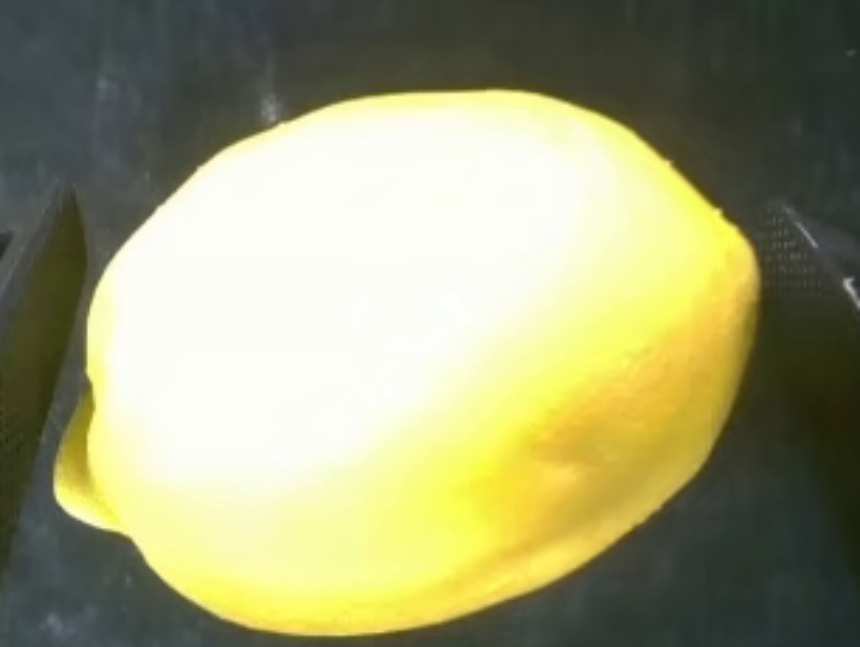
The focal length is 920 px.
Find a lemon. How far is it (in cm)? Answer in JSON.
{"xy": [422, 313], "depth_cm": 9.4}
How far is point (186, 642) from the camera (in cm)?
15.9
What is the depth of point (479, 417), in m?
0.091
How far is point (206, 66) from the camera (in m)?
0.138
